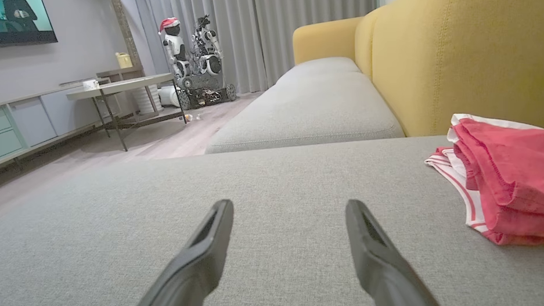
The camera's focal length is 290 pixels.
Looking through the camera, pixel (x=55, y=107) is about 231.7 cm away.
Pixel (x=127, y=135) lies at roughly 270.5 cm from the camera.
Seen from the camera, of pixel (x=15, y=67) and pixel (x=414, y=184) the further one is pixel (x=15, y=67).
